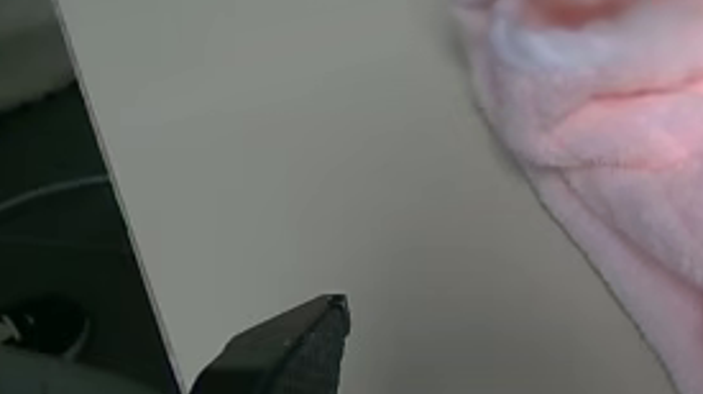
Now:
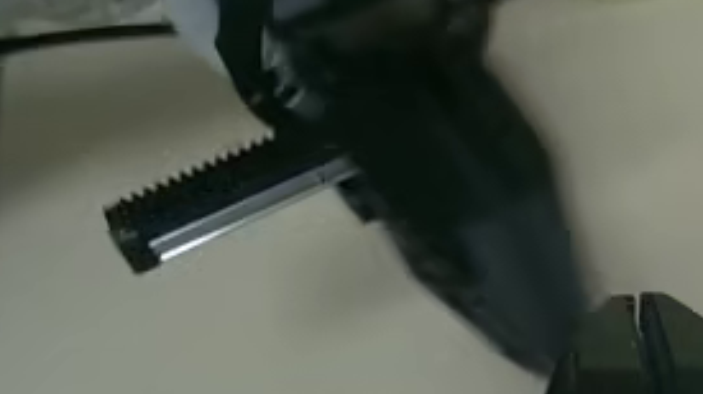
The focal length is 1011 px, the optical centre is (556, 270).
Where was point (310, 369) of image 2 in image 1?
out of view
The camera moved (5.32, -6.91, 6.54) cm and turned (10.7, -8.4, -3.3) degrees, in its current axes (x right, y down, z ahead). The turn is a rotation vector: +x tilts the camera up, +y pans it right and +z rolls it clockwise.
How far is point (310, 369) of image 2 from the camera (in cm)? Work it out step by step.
Same point in image 1: out of view, so can't triangulate
Depth by eye ≈ 26.9 cm
